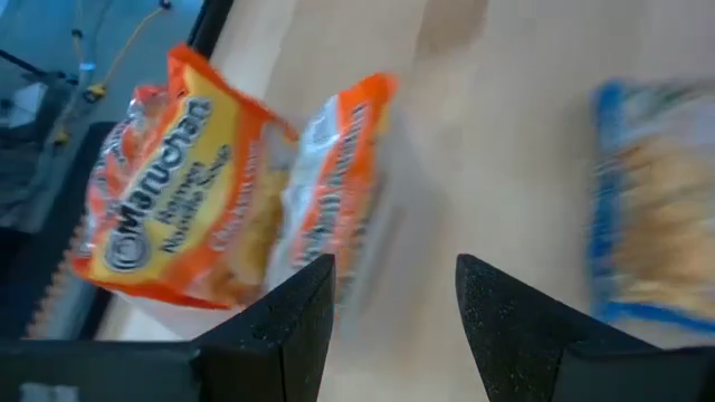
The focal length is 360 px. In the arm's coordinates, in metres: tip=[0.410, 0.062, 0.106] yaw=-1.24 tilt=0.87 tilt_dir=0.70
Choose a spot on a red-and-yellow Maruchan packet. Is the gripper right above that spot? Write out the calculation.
Red-and-yellow Maruchan packet: pixel (190, 179)
Spot straight below the gripper: (460, 317)
Gap right in the picture: about -0.117 m
Gap up in the picture: about 0.067 m
Picture right, in the arm's axes = (cos(yaw), sin(yaw)) = (cos(-1.24), sin(-1.24)) = (0.325, -0.946)
Picture up, in the arm's axes = (-sin(yaw), cos(yaw)) = (0.946, 0.325)
Move = gap right * picture right + gap up * picture up = -0.117 * (0.325, -0.946) + 0.067 * (0.946, 0.325) = (0.025, 0.132) m
Target = tip + move = (0.410, 0.062) + (0.025, 0.132) = (0.435, 0.194) m
Length of the move = sqrt(0.025^2 + 0.132^2) = 0.134 m
Lined up (within 0.02 m)? 0.134 >= 0.02, so no
